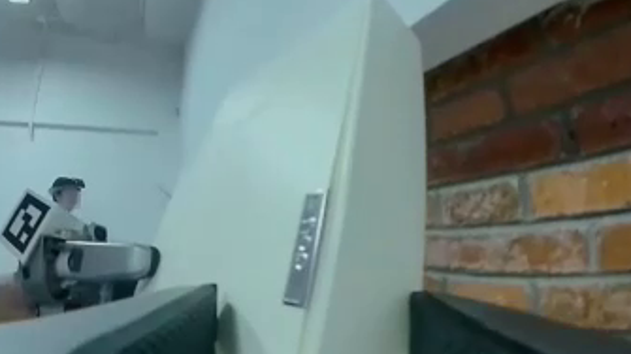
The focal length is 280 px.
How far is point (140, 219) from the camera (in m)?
2.36
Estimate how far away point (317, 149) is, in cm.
10.5
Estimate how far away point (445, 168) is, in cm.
36.5
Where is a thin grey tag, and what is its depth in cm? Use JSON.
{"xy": [306, 251], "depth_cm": 8.6}
